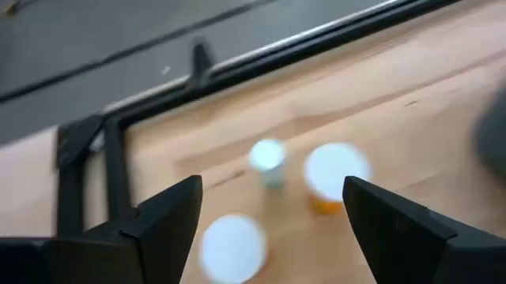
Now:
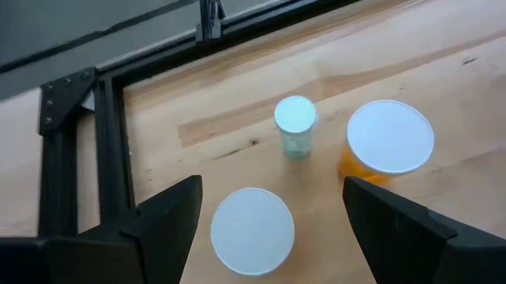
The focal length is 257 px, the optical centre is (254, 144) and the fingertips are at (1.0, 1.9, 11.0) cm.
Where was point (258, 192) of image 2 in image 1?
[239, 218]
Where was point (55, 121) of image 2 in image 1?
[68, 160]
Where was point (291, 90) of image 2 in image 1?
[268, 129]
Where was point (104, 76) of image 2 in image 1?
[111, 119]
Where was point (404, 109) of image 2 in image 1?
[346, 151]
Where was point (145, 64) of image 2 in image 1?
[144, 108]
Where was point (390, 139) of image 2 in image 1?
[338, 174]
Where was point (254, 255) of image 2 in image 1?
[235, 267]
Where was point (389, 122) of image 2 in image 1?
[337, 161]
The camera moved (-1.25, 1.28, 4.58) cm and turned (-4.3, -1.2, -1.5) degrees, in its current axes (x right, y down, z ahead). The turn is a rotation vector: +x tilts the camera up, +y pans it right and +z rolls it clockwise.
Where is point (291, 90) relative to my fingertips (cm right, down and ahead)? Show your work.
Match in image 1: (268, 129)
Lens distortion: small
With the camera's turn undone = (268, 129) rotated by (4.3, 1.2, 1.5) degrees = (274, 110)
Disparity in y = 110 - 90 = 20 px
Pixels from centre = 110 - 144 = -34 px
Depth = (focal length * move down - pixels from centre * move ahead) / disparity = (257 * 1.28 - (-34) * 4.58) / 20 = (328.96 - (-155.72)) / 20 = 484.68 / 20 = 24.2 cm
Right of the camera = (x - centre x) * depth / focal length = (291 - 254) * 24.2 / 257 = 3.5 cm
Down from the camera = (y - centre y) * depth / focal length = (90 - 144) * 24.2 / 257 = -5.1 cm
Offset = (right, down, depth) - fingertips = (3.5, -5.1, 24.2) - (1.0, 1.9, 11.0) = (2.5, -7.0, 13.2) cm
Would closing now pinch that exact spot? no
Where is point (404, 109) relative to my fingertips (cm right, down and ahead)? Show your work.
Match in image 1: (346, 151)
Lens distortion: small
With the camera's turn undone = (346, 151) rotated by (4.3, 1.2, 1.5) degrees = (352, 134)
Disparity in x = 352 - 404 = -52 px
Pixels from centre = 352 - 254 = 98 px
Depth = (focal length * move right - pixels from centre * move ahead) / disparity = (257 * (-1.25) - 98 * 4.58) / (-52) = (-321.25 - 448.84) / (-52) = -770.09 / (-52) = 14.8 cm
Right of the camera = (x - centre x) * depth / focal length = (404 - 254) * 14.8 / 257 = 8.6 cm
Down from the camera = (y - centre y) * depth / focal length = (109 - 144) * 14.8 / 257 = -2.0 cm
Offset = (right, down, depth) - fingertips = (8.6, -2.0, 14.8) - (1.0, 1.9, 11.0) = (7.6, -3.9, 3.8) cm
Would closing now pinch that exact spot? no
